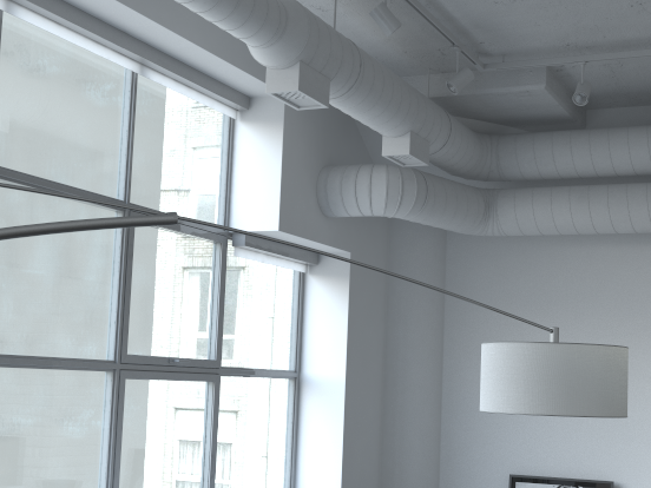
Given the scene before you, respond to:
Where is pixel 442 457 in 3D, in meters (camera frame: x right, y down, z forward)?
(0.81, 1.47, 7.09)

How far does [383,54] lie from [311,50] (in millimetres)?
1519

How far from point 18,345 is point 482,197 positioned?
16856 mm

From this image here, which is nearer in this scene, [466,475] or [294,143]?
[294,143]

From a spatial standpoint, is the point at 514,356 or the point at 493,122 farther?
the point at 493,122

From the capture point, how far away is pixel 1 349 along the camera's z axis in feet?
68.1

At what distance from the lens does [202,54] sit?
5274 millimetres

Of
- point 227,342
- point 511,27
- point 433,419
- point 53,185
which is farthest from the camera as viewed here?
point 227,342

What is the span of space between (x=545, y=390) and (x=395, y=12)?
299cm

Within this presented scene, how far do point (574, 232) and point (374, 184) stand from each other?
1.39 metres

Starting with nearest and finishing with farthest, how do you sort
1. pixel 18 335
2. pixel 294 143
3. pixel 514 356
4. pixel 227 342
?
pixel 514 356 < pixel 294 143 < pixel 18 335 < pixel 227 342

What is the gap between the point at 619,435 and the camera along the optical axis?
6581 mm

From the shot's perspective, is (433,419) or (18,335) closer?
(433,419)

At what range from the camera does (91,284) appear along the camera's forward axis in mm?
23623

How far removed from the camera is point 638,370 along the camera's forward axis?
6.59 m

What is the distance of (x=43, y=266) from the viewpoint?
22459 mm

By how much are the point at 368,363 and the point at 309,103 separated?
2.50 meters

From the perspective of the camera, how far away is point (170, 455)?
37.7m

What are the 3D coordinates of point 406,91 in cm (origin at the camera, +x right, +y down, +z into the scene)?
(43, -80, 553)

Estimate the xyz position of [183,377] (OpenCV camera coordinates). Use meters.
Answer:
(-0.74, 0.70, 5.52)

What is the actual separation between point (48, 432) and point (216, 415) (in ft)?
58.6

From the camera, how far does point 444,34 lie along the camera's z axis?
214 inches

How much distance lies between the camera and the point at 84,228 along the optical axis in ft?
7.74
